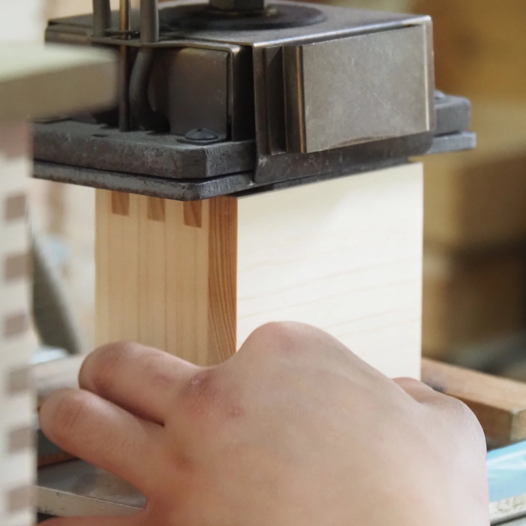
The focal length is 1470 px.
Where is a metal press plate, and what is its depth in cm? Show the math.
Location: (358, 89)
Endpoints: (285, 110), (432, 69)
Size in the image = sqrt((432 - 285)**2 + (110 - 69)**2) = 153 px
Actual size ~ 5.4 cm
Depth = focal length * actual size / size in the image = 1470 * 5.4 / 153 = 51.9 cm
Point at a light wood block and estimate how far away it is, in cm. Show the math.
Location: (267, 269)
Endpoints: (99, 274), (419, 261)
Size in the image = sqrt((419 - 99)**2 + (274 - 261)**2) = 320 px
Actual size ~ 11.9 cm
Depth = focal length * actual size / size in the image = 1470 * 11.9 / 320 = 54.7 cm
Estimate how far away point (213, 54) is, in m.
0.505
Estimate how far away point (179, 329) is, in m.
0.535
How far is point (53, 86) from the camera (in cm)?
33.8
